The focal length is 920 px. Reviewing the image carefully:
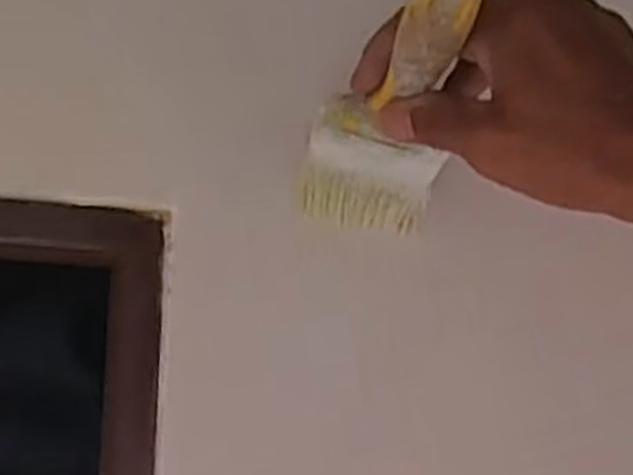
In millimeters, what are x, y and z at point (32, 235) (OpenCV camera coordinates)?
(-140, 0, 463)

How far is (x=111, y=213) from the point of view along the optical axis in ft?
1.518

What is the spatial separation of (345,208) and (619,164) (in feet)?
0.570

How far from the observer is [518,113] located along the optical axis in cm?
33.7

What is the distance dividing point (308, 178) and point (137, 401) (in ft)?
0.456

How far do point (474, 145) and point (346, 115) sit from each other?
7.8cm

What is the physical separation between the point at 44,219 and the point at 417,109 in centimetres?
19.7

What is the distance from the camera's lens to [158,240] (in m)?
0.458

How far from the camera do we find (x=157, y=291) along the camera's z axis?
0.459 m

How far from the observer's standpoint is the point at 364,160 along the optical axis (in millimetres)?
441

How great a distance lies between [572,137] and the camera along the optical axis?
328 millimetres

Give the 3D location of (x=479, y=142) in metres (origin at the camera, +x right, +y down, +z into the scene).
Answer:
(0.062, -0.036, 0.351)

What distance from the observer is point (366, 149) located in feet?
1.423

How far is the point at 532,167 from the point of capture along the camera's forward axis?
34.2cm

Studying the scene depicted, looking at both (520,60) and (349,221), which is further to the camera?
(349,221)

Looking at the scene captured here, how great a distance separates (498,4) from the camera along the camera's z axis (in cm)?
32.7

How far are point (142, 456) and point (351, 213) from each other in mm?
160

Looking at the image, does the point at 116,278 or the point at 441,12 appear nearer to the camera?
the point at 441,12

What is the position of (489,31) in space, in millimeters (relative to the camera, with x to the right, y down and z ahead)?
(62, -73, 333)

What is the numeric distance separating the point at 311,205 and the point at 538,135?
16.0cm

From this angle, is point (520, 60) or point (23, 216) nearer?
point (520, 60)
